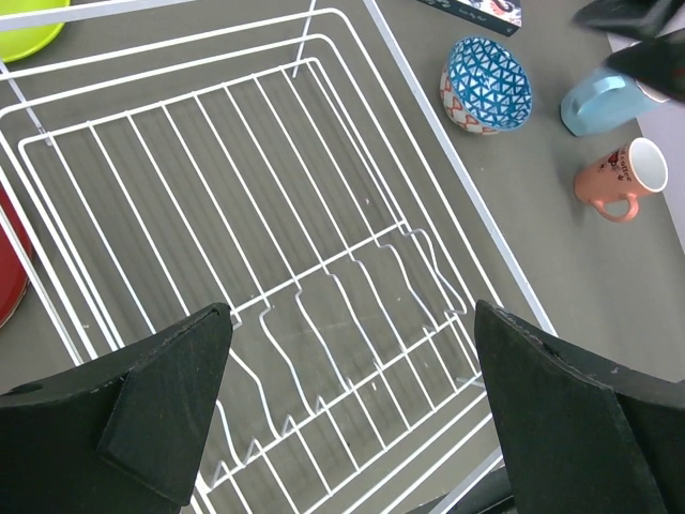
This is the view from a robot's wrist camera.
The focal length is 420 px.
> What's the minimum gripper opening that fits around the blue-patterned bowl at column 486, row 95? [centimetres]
Close to 10.7 centimeters.
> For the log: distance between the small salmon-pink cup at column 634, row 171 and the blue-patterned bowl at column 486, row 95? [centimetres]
The distance is about 19.5 centimeters.
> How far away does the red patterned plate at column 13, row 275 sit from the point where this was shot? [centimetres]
Roughly 30.1 centimeters.
